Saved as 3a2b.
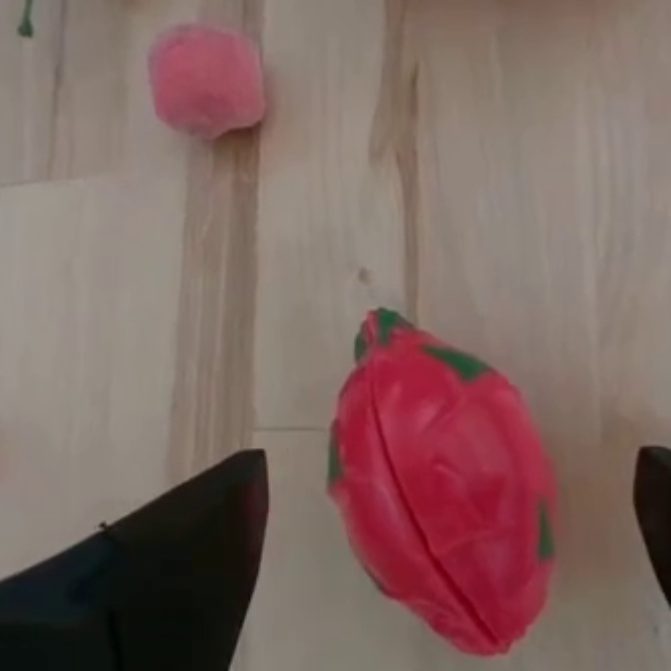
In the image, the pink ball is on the left.
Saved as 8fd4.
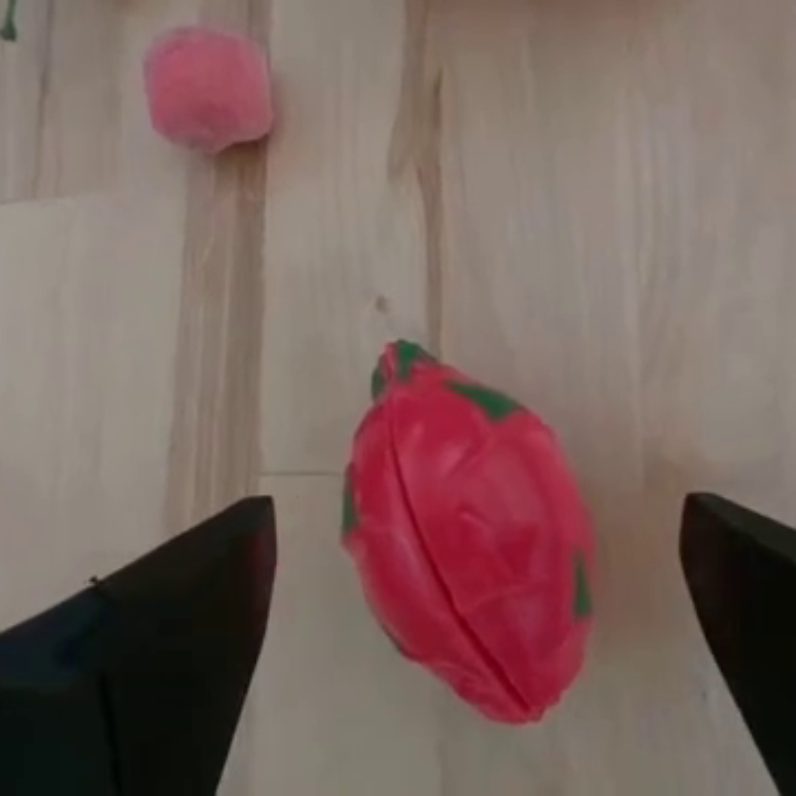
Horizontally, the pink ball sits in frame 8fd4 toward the left.
